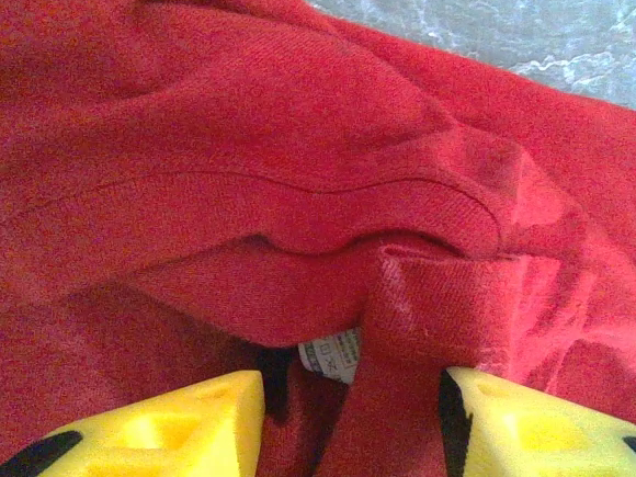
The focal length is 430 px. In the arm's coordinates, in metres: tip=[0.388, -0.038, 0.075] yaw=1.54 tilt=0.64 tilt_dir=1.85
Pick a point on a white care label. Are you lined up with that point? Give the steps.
White care label: at (334, 355)
Going straight down, the gripper lands at: (308, 352)
Gap right in the image ≈ 0.006 m
Gap up in the image ≈ -0.002 m
Image right, in the arm's axes = (cos(yaw), sin(yaw)) = (cos(1.54), sin(1.54)) = (0.031, 1.000)
Image up, in the arm's axes = (-sin(yaw), cos(yaw)) = (-1.000, 0.031)
Move = gap right × image right + gap up × image up = 0.006 × (0.031, 1.000) + (-0.002) × (-1.000, 0.031) = (0.002, 0.006) m
New position = tip + move = (0.388, -0.038) + (0.002, 0.006) = (0.390, -0.032) m
Distance to move = √(0.002² + 0.006²) = 0.006 m
Lined up (within 0.02 m)? 0.006 < 0.02, so yes
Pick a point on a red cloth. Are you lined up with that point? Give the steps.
Red cloth: at (274, 131)
Going straight down, the gripper lands at: (308, 352)
Gap right in the image ≈ 0.002 m
Gap up in the image ≈ 0.054 m
Image right, in the arm's axes = (cos(yaw), sin(yaw)) = (cos(1.54), sin(1.54)) = (0.031, 1.000)
Image up, in the arm's axes = (-sin(yaw), cos(yaw)) = (-1.000, 0.031)
Move = gap right × image right + gap up × image up = 0.002 × (0.031, 1.000) + 0.054 × (-1.000, 0.031) = (-0.054, 0.004) m
New position = tip + move = (0.388, -0.038) + (-0.054, 0.004) = (0.334, -0.034) m
Distance to move = √((-0.054)² + 0.004²) = 0.054 m
Lined up (within 0.02 m)? 0.054 ≥ 0.02, so no
